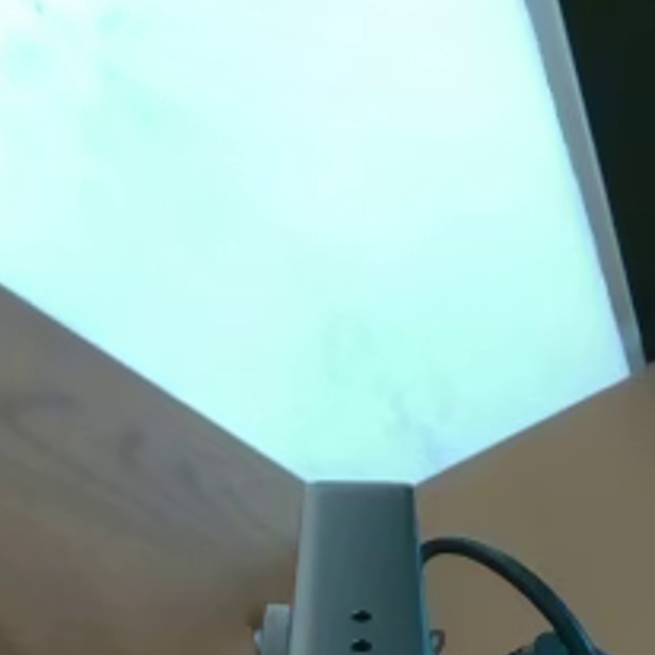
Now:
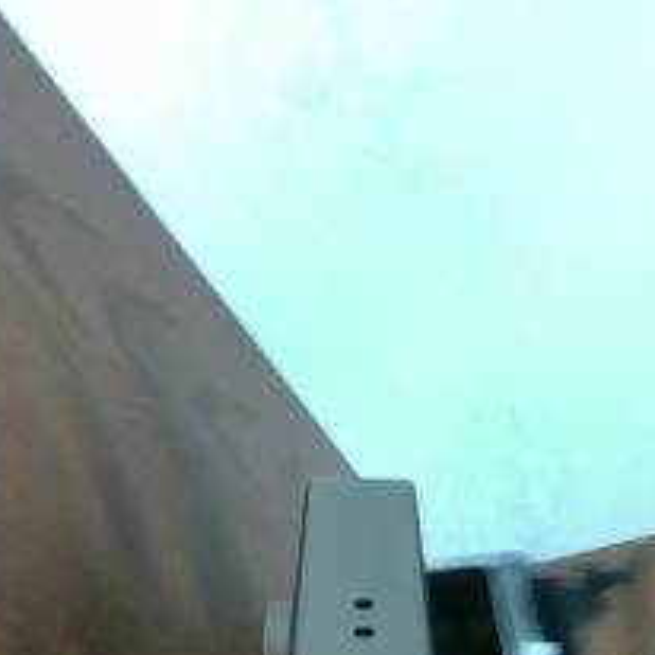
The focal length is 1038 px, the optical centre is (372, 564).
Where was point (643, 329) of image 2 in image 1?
[468, 215]
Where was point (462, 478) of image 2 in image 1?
[333, 407]
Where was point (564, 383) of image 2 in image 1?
[404, 289]
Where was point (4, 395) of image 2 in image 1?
out of view
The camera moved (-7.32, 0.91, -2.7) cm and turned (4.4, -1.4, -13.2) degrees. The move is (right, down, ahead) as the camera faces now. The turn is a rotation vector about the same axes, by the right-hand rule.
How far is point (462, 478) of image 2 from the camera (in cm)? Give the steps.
In image 1: (333, 407)
Lens distortion: small
With the camera's turn undone = (333, 407) rotated by (-4.4, 1.4, 13.2) degrees = (386, 485)
Disparity in x = 386 - 462 = -76 px
Pixels from centre = 386 - 372 = 14 px
Depth = (focal length × move right - pixels from centre × move ahead) / disparity = (1038 × (-7.32) - 14 × (-2.7)) / (-76) = (-7598.16 - (-37.8)) / (-76) = -7560.36 / (-76) = 99.5 cm
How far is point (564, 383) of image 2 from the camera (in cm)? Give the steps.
In image 1: (404, 289)
Lens distortion: small
With the camera's turn undone = (404, 289) rotated by (-4.4, 1.4, 13.2) degrees = (480, 389)
Disparity in x = 480 - 564 = -84 px
Pixels from centre = 480 - 372 = 108 px
Depth = (focal length × move right - pixels from centre × move ahead) / disparity = (1038 × (-7.32) - 108 × (-2.7)) / (-84) = (-7598.16 - (-291.6)) / (-84) = -7306.56 / (-84) = 87.0 cm
